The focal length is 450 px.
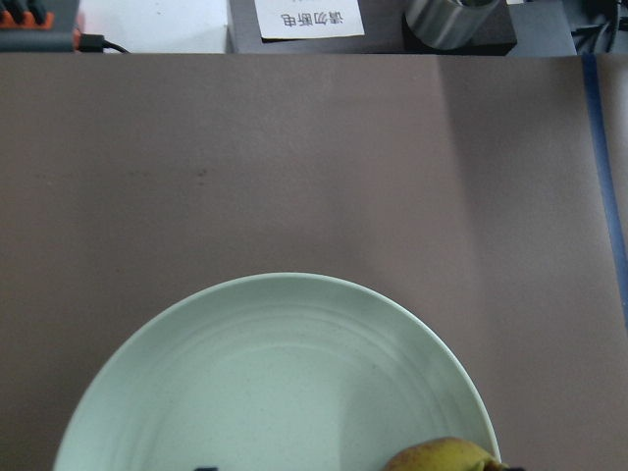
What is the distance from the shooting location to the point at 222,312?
0.246m

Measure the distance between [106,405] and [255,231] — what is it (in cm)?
12.1

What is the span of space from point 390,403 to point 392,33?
27.0cm

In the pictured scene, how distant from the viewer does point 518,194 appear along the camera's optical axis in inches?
12.15

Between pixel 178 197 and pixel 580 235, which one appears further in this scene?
pixel 580 235

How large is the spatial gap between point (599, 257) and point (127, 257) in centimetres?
30.6

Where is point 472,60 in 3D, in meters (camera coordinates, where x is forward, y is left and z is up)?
(0.324, -0.112, 0.124)

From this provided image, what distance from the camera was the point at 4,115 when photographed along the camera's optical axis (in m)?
0.267

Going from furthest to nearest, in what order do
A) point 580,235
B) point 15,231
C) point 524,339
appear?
point 580,235
point 524,339
point 15,231

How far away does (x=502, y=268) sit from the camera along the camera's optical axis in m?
0.296

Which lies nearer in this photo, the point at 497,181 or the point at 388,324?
the point at 388,324

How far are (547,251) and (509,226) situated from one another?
31 millimetres

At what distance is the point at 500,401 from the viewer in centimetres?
27.9

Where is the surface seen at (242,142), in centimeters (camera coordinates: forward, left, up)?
(28.6, 4.6, 5.8)

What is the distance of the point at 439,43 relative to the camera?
348 millimetres

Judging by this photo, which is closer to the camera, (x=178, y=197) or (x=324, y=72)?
(x=178, y=197)

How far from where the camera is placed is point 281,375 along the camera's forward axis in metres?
0.256

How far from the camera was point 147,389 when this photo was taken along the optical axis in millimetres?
236

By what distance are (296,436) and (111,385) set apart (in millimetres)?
102

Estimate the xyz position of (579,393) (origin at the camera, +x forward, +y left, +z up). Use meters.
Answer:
(0.287, -0.168, -0.102)

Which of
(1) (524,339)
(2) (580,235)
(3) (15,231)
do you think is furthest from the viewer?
(2) (580,235)

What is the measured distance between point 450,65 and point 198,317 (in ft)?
0.791

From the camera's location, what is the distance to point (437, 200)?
0.299 meters
